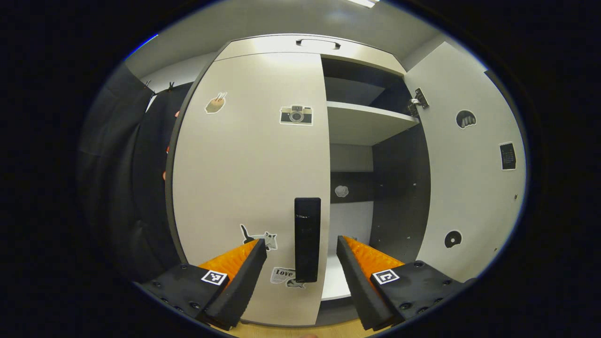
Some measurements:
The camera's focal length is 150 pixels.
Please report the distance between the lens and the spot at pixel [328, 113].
About 28.6cm.

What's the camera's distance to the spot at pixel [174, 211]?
About 18.5cm.

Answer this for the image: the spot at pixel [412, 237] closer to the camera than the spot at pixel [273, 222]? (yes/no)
No.

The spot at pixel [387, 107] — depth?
About 39.9cm.

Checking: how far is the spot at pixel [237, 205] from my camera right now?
About 19.3cm.

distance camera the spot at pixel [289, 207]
About 19.5cm.

